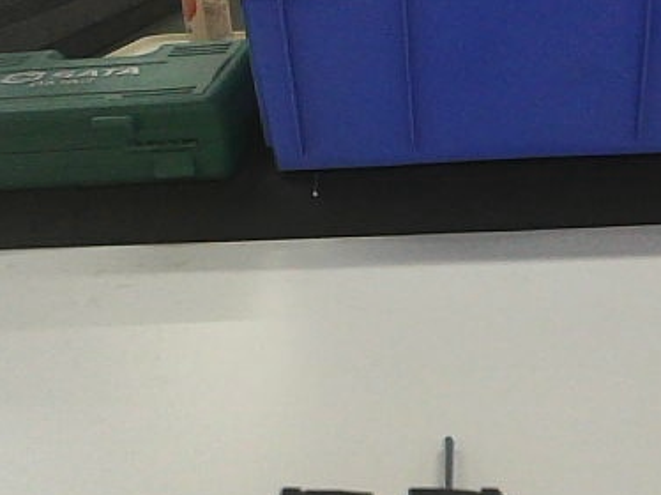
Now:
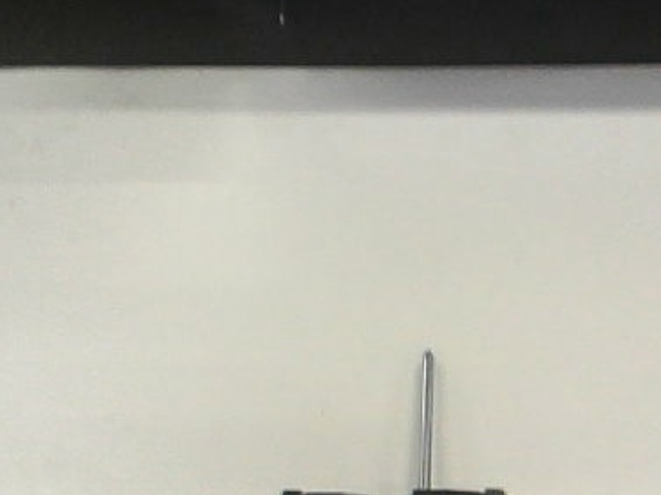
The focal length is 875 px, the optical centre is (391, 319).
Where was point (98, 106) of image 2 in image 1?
[148, 270]
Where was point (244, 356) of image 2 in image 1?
[273, 449]
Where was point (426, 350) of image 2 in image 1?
[447, 437]
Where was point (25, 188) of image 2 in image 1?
[78, 330]
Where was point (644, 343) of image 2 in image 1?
[658, 429]
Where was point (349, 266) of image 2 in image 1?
[373, 377]
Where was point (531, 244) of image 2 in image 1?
[544, 356]
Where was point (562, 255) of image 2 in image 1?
[575, 363]
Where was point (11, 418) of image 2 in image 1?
out of view
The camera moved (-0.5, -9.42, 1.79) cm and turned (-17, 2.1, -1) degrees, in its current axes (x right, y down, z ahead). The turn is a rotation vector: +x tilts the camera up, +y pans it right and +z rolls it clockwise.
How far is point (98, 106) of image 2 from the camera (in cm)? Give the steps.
Match in image 1: (148, 270)
Lens distortion: small
With the camera's turn undone = (148, 270) rotated by (17, -2.1, 1) degrees = (99, -10)
Shift in y = -10 - 106 = -116 px
Pixels from centre = -10 - 319 = -329 px
Depth = (focal length * move down - pixels from centre * move ahead) / shift = (875 * (-9.42) - (-329) * 1.79) / (-116) = (-8242.5 - (-588.91)) / (-116) = -7653.59 / (-116) = 66.0 cm
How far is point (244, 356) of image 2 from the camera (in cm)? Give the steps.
Match in image 1: (273, 449)
Lens distortion: small
With the camera's turn undone = (273, 449) rotated by (17, -2.1, 1) degrees = (240, 185)
Shift in y = 185 - 356 = -171 px
Pixels from centre = 185 - 319 = -134 px
Depth = (focal length * move down - pixels from centre * move ahead) / shift = (875 * (-9.42) - (-134) * 1.79) / (-171) = (-8242.5 - (-239.86)) / (-171) = -8002.64 / (-171) = 46.8 cm
